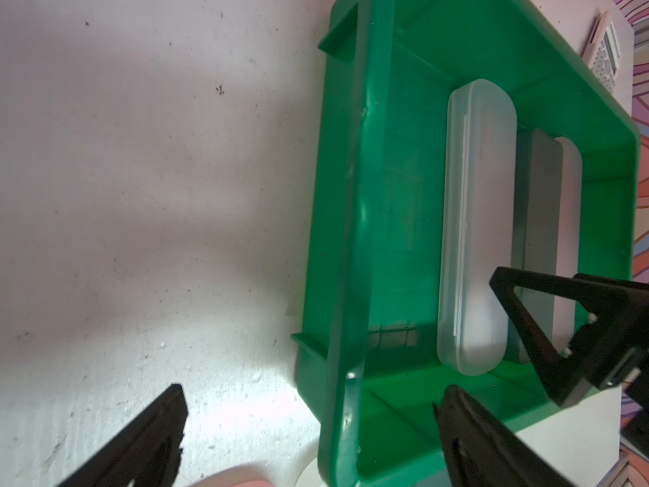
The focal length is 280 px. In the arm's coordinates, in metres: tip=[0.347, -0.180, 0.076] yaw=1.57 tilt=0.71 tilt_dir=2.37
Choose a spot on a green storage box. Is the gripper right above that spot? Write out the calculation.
Green storage box: at (406, 48)
Where the gripper would land: (250, 345)
Offset right in the image ≈ 0.107 m
Offset up in the image ≈ 0.180 m
Image right, in the arm's axes = (cos(yaw), sin(yaw)) = (cos(1.57), sin(1.57)) = (0.001, 1.000)
Image up, in the arm's axes = (-sin(yaw), cos(yaw)) = (-1.000, 0.001)
Move = offset right * image right + offset up * image up = 0.107 * (0.001, 1.000) + 0.180 * (-1.000, 0.001) = (-0.180, 0.107) m
Target = tip + move = (0.347, -0.180) + (-0.180, 0.107) = (0.167, -0.073) m
Distance to move = sqrt((-0.180)^2 + 0.107^2) = 0.209 m
Lined up (within 0.02 m)? 0.209 >= 0.02, so no
